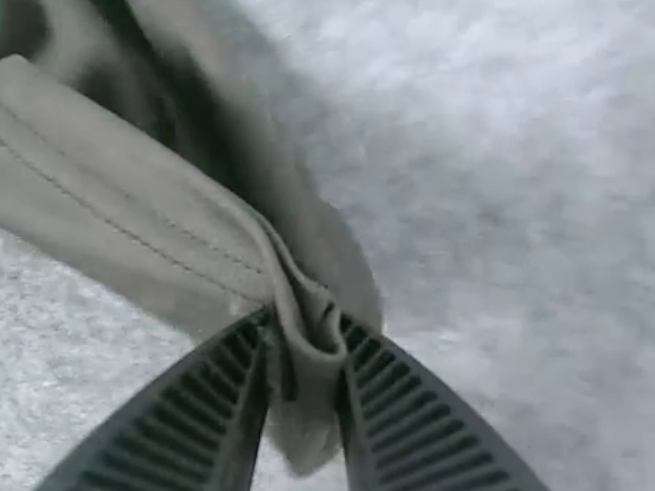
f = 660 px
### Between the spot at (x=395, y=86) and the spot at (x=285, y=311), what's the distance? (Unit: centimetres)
10.6 cm

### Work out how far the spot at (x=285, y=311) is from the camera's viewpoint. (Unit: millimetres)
128 mm

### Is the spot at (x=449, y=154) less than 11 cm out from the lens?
nope

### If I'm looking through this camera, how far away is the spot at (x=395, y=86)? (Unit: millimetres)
208 mm

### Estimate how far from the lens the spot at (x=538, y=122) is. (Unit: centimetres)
21.6 cm

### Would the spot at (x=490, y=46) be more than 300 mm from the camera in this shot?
nope

